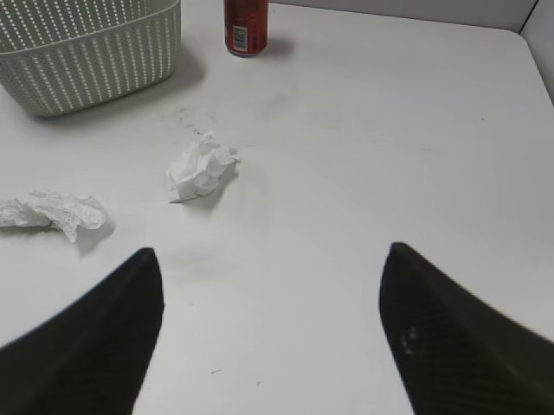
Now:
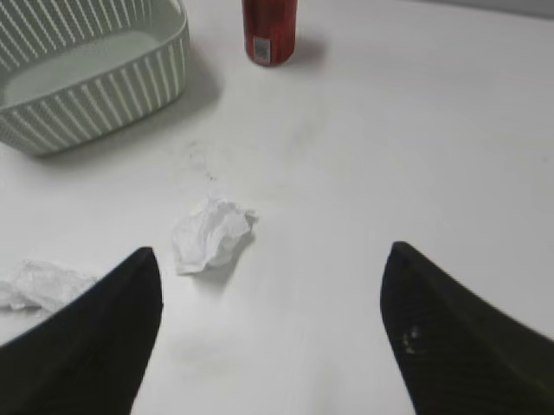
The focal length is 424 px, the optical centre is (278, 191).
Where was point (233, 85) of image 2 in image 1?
[216, 69]
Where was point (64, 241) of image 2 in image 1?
[64, 180]
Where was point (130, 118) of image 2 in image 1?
[126, 88]
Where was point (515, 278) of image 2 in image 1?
[464, 196]
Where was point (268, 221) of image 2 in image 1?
[250, 162]
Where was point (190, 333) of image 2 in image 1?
[182, 244]
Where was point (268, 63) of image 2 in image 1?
[246, 52]
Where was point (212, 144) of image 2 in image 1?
[199, 109]
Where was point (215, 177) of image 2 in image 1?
[202, 132]
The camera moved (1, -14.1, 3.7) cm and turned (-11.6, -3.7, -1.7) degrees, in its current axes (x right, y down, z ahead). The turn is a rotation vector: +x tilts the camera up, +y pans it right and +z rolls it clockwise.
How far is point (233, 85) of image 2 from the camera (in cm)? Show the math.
Match in image 1: (216, 69)
Lens distortion: small
With the camera's turn undone = (216, 69) rotated by (11.6, 3.7, 1.7) degrees = (245, -31)
Parallax in y = -31 - 85 = -116 px
Pixels from centre = -31 - 191 = -222 px
Depth = (focal length * move down - pixels from centre * move ahead) / parallax = (424 * (-14.1) - (-222) * 3.7) / (-116) = (-5978.4 - (-821.4)) / (-116) = -5157 / (-116) = 44.5 cm
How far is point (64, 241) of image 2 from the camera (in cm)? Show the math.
Match in image 1: (64, 180)
Lens distortion: small
With the camera's turn undone = (64, 180) rotated by (11.6, 3.7, 1.7) degrees = (94, 88)
Parallax in y = 88 - 241 = -153 px
Pixels from centre = 88 - 191 = -103 px
Depth = (focal length * move down - pixels from centre * move ahead) / parallax = (424 * (-14.1) - (-103) * 3.7) / (-153) = (-5978.4 - (-381.1)) / (-153) = -5597.3 / (-153) = 36.6 cm
